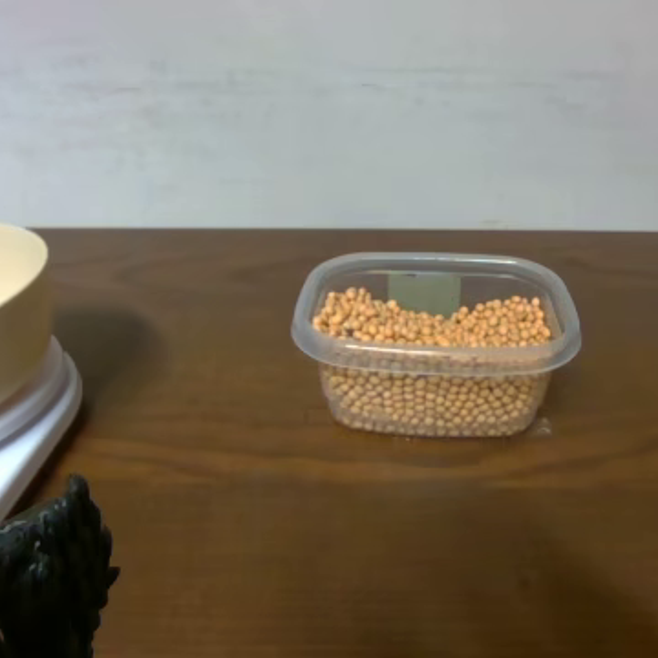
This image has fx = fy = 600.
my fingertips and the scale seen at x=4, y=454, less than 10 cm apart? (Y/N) N
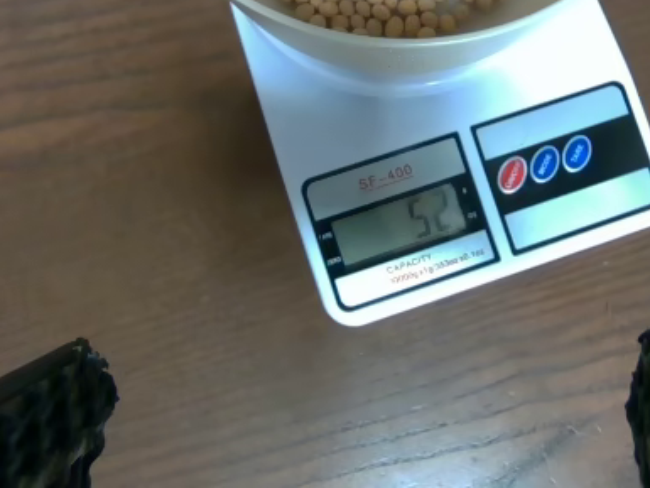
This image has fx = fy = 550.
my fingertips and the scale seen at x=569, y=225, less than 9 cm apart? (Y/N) N
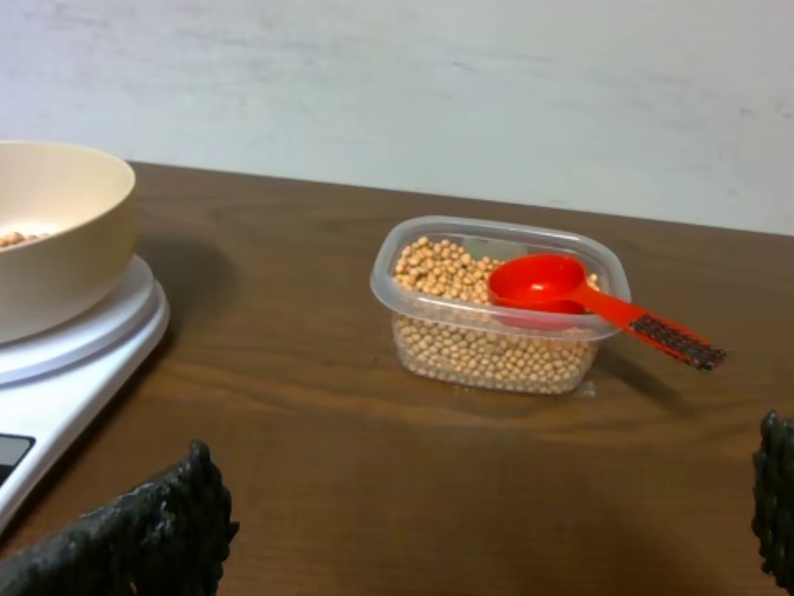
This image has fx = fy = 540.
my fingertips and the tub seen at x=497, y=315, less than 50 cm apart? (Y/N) Y
